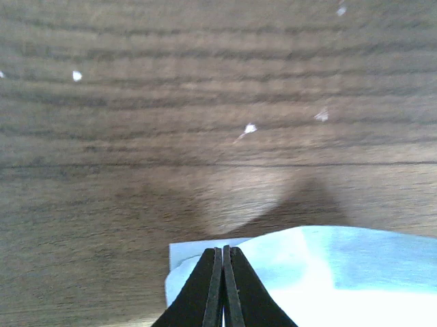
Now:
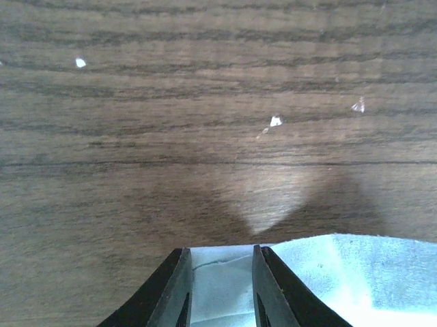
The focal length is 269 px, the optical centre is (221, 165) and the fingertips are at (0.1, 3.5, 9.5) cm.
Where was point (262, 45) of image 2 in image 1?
[238, 63]
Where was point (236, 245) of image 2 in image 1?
[216, 239]
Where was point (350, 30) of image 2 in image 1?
[312, 51]
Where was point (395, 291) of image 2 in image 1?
[350, 272]
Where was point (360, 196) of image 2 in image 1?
[325, 194]
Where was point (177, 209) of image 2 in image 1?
[164, 206]
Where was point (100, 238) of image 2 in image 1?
[92, 233]
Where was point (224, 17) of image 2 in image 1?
[205, 38]
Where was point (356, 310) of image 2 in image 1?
[319, 291]
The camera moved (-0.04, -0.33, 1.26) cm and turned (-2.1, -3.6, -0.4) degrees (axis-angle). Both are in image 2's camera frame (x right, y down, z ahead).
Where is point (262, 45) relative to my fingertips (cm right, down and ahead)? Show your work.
In image 1: (238, 63)
Lens distortion: small
Corrected for the turn = (238, 63) rotated by (2.1, 3.6, 0.4) degrees = (256, 51)
Parallax in x = 256 - 262 = -6 px, too small to triangulate
Depth by eye ≈ 9.4 cm
Right of the camera = (x - centre x) * depth / focal length = (262 - 221) * 9.4 / 269 = 1.4 cm
Down from the camera = (y - centre y) * depth / focal length = (45 - 165) * 9.4 / 269 = -4.2 cm
From the fingertips = (right, down, depth) - fingertips = (1.4, -4.2, 9.4) - (0.1, 3.5, 9.5) = (1.3, -7.7, -0.1) cm
Between the fingers? no
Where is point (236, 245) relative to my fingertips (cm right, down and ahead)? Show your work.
In image 1: (216, 239)
Lens distortion: small
Corrected for the turn = (216, 239) rotated by (2.1, 3.6, 0.4) degrees = (232, 229)
Parallax in y = 229 - 245 = -16 px
Pixels from centre = 229 - 165 = 64 px
Depth = (focal length * move down - pixels from centre * move ahead) / parallax = (269 * (-0.33) - 64 * 1.26) / (-16) = (-88.77 - 80.64) / (-16) = -169.41 / (-16) = 10.6 cm
Right of the camera = (x - centre x) * depth / focal length = (236 - 221) * 10.6 / 269 = 0.6 cm
Down from the camera = (y - centre y) * depth / focal length = (245 - 165) * 10.6 / 269 = 3.2 cm
From the fingertips = (right, down, depth) - fingertips = (0.6, 3.2, 10.6) - (0.1, 3.5, 9.5) = (0.5, -0.3, 1.1) cm
Between the fingers? maybe
